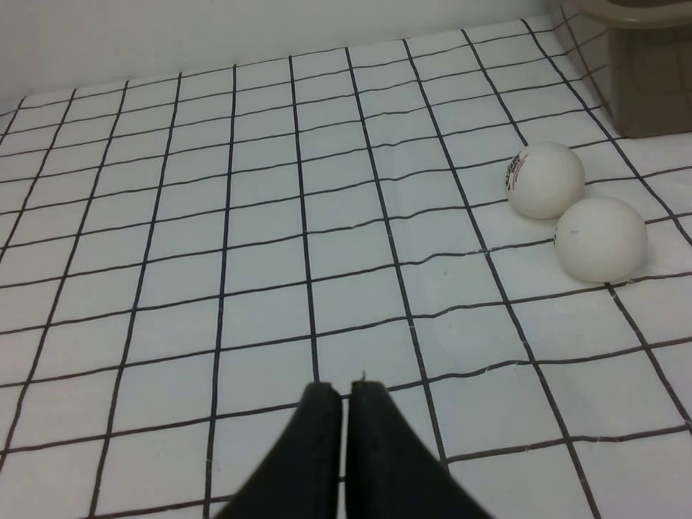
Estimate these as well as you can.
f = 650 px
camera depth of the tablecloth near (x=155, y=287) = 36.9 cm.
pixel (x=324, y=116) behind pixel (x=227, y=205) (depth) = 6.6 cm.
farther item, pixel (x=202, y=386) vs pixel (x=57, y=285) = Pixel (x=57, y=285).
shallower of pixel (x=275, y=494) and pixel (x=87, y=227) = Pixel (x=275, y=494).
the tablecloth near (x=155, y=287) to pixel (x=39, y=291) dist = 7.1 cm.
pixel (x=87, y=227) to pixel (x=227, y=205) straight line = 9.2 cm.
camera range to pixel (x=39, y=291) = 37.8 cm.
pixel (x=324, y=116) to pixel (x=202, y=386) straight line = 24.6 cm.
